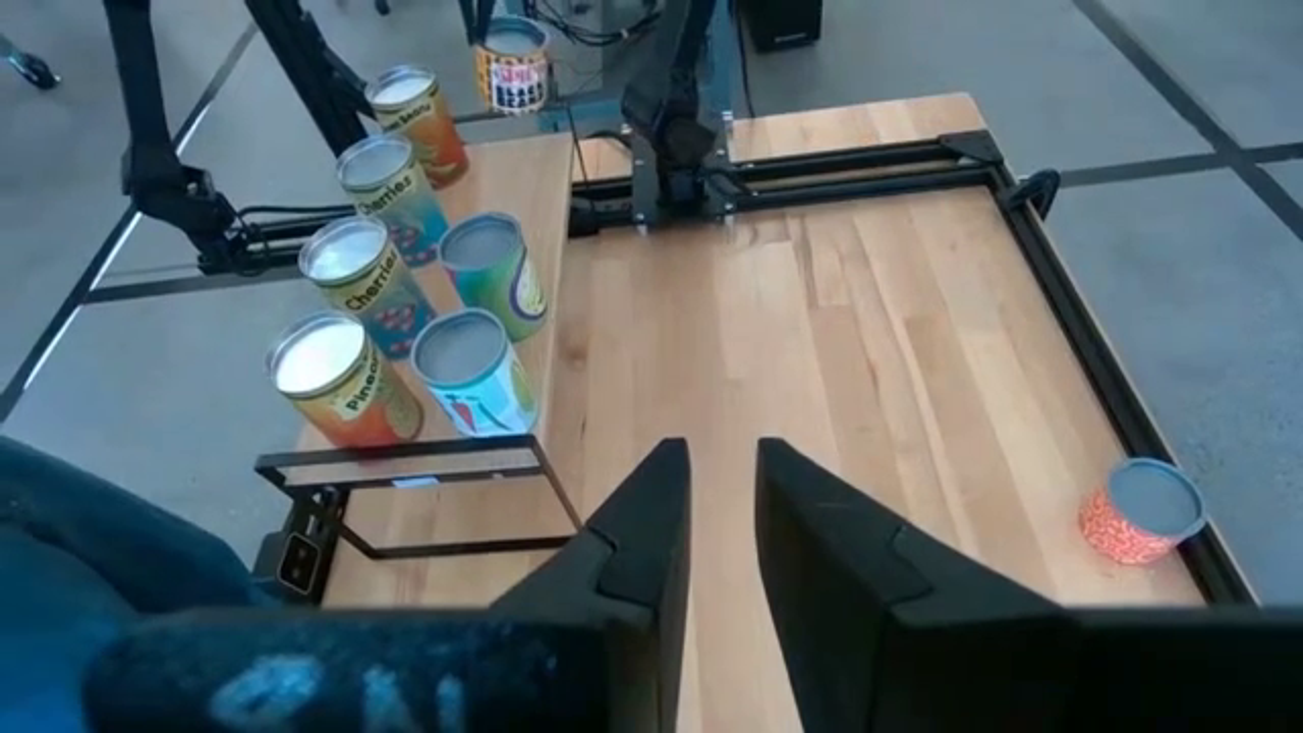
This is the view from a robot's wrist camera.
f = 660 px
To grasp the green can @ (481, 247), the gripper must open about 5.8 cm.
The estimate for the length of the green can @ (481, 247) is 10.0 cm.
Between the orange pineapple can @ (404, 94) and the green can @ (481, 247), the one that lies farther from the camera is the orange pineapple can.
